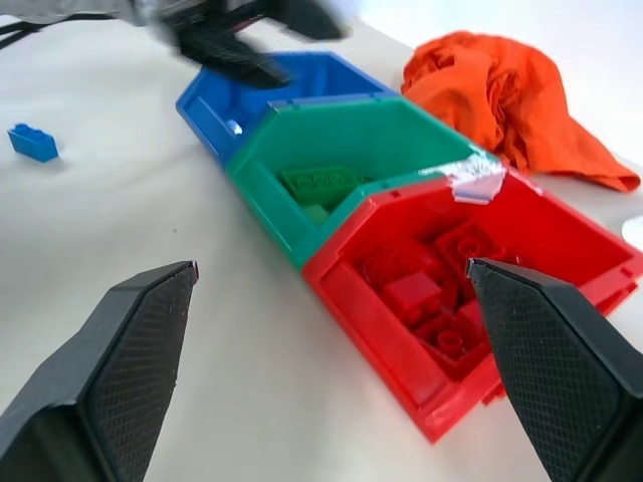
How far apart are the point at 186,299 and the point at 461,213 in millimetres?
255

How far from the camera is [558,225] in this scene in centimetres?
28.2

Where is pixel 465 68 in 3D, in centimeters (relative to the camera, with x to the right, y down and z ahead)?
(17.2, -19.7, 45.4)

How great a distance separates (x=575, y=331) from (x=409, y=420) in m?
0.178

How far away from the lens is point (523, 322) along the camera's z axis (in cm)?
7.9

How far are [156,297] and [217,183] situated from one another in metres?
0.294

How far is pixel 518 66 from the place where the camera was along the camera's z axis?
18.93 inches

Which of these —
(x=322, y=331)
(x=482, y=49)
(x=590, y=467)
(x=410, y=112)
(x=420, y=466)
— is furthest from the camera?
(x=482, y=49)

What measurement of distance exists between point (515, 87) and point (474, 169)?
0.271 metres

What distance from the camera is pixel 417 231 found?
11.15 inches

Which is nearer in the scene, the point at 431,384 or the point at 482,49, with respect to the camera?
the point at 431,384

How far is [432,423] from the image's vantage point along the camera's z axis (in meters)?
0.201

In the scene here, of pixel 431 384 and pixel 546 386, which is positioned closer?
pixel 546 386

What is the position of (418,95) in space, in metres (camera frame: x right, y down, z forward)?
(0.121, -0.171, 0.470)

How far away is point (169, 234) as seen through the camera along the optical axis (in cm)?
30.2

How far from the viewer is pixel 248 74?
0.798 ft

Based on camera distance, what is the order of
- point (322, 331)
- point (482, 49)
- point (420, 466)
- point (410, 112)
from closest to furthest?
point (420, 466) < point (322, 331) < point (410, 112) < point (482, 49)

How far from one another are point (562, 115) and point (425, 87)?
16.9 cm

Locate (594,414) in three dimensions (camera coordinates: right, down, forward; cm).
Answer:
(4.3, 2.7, 6.0)

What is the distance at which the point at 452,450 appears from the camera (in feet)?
0.694

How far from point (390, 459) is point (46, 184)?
1.071 feet

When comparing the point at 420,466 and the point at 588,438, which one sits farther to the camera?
the point at 420,466

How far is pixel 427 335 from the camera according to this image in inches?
9.10
